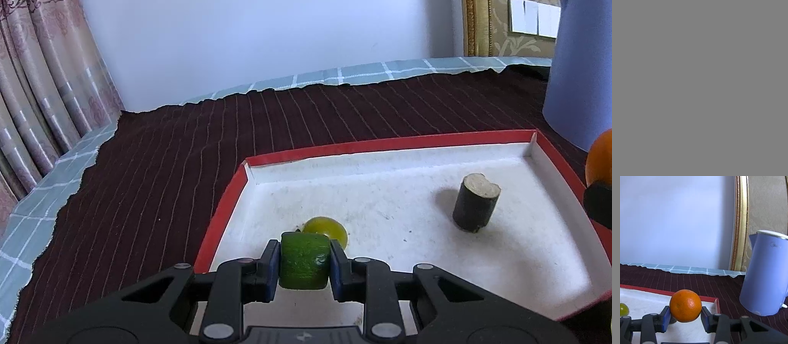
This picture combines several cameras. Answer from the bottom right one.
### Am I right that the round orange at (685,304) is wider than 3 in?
no

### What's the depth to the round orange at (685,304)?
approx. 12.6 cm

